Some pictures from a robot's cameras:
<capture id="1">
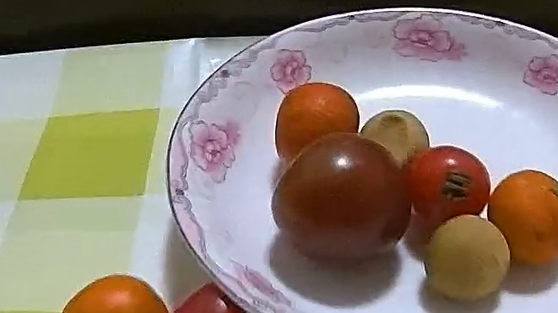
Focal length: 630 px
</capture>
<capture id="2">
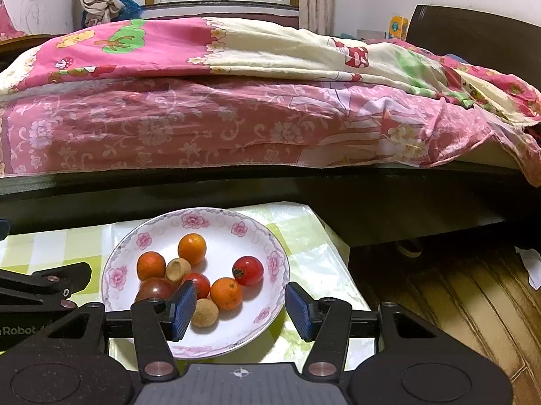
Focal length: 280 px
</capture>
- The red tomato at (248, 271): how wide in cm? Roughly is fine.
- 3 centimetres
